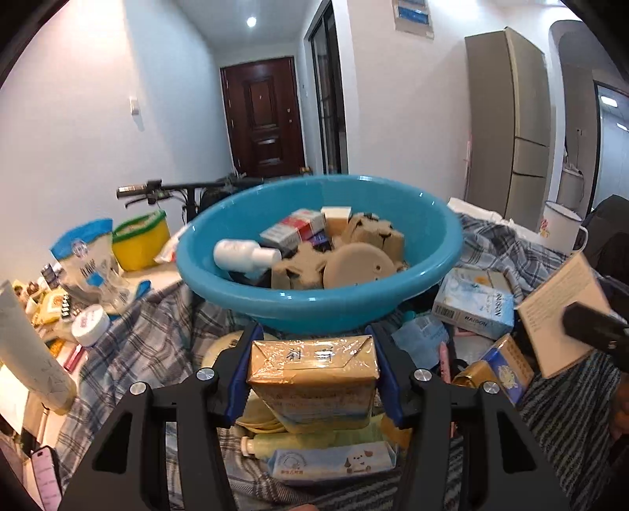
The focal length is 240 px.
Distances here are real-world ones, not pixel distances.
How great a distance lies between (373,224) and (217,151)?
2.976 metres

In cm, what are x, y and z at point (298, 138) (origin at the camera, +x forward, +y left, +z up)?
(360.6, 24.8, 209.0)

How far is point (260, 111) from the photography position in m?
3.250

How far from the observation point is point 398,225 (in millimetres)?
357

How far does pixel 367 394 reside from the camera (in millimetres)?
91

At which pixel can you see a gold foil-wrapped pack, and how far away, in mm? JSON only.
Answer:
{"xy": [312, 383], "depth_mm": 84}

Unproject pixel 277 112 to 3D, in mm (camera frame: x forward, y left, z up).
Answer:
(3313, 591, 2467)

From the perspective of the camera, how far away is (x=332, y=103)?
6.830 ft

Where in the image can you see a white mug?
[562,232]

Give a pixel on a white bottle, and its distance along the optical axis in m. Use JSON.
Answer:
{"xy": [244, 256], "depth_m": 0.280}

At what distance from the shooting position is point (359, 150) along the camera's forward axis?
142.7 cm

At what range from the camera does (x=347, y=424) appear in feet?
0.388

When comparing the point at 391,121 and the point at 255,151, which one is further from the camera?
the point at 255,151

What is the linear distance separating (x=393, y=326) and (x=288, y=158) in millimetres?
4010

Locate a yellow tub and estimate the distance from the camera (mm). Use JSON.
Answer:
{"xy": [137, 244], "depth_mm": 376}

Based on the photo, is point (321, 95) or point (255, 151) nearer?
point (321, 95)

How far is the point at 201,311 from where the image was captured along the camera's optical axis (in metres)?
0.282

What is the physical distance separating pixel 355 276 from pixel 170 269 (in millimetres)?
343

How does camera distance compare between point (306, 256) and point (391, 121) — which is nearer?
point (306, 256)

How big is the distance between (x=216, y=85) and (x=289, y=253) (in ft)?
12.140

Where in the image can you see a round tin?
(220, 349)

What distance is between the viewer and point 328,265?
0.245 m

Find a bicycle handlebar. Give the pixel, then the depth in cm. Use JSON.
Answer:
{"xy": [175, 186], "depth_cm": 62.0}
